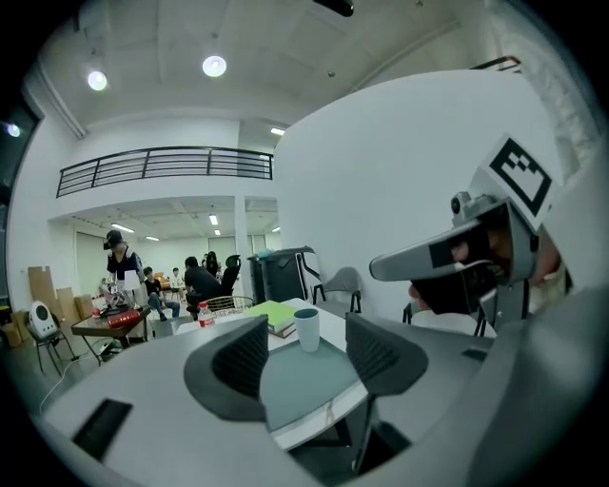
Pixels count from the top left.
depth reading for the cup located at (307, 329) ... 1.2 ft
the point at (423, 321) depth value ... 2.5 ft
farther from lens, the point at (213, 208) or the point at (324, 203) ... the point at (213, 208)
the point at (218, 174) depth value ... 9.1 ft
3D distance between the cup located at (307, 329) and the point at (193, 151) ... 13.4 ft
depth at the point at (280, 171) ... 9.8 ft
